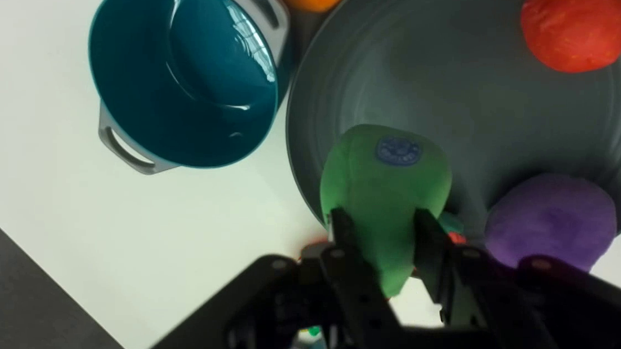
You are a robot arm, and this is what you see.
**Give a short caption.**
Gripper holding a green plush toy

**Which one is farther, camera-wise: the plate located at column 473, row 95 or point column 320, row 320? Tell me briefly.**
Farther: the plate located at column 473, row 95

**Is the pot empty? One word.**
Yes

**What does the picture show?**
A black robotic gripper holds a green plush toy over a dark plate, with purple and red-orange items on the plate and a teal-lined pot beside it on a white table.

